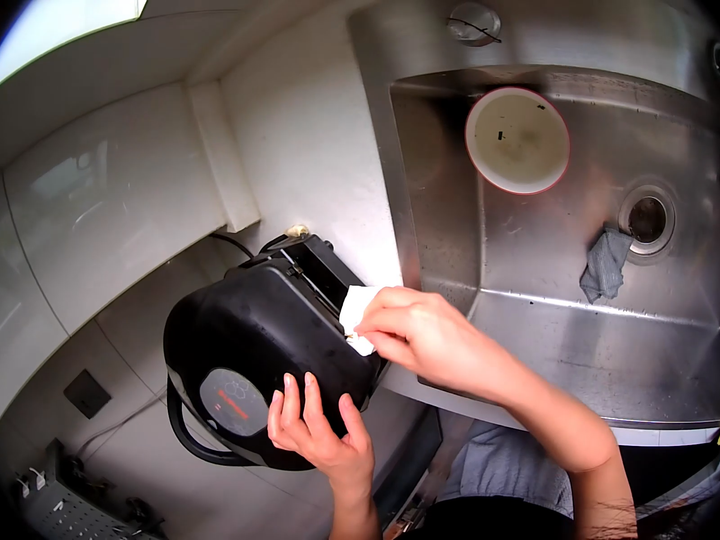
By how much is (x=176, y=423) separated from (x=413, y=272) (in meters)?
0.476

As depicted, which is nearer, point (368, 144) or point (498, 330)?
point (368, 144)

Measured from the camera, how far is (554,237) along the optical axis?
351 millimetres

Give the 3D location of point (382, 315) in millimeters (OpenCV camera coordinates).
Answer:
(19, 39, 238)

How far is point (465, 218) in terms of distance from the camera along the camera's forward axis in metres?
0.367

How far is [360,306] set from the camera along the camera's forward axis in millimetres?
281

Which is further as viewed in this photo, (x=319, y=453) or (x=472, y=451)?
(x=472, y=451)

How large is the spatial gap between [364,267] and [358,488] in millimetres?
266

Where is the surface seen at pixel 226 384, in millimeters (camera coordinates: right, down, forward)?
(-163, 140, 290)

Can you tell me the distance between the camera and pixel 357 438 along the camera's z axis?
254 mm

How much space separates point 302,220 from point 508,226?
30.8cm

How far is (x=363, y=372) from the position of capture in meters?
0.266

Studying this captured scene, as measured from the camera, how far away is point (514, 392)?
187 mm

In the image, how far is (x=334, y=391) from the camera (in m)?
0.268

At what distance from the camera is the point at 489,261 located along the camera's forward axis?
436 mm

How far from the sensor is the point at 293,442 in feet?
0.785

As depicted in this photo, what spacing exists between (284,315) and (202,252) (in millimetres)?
347

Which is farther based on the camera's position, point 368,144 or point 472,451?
point 472,451

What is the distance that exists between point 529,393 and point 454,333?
0.090 meters

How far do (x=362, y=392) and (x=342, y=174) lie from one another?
225mm

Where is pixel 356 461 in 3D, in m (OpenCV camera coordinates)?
(-0.003, 0.200, 0.239)
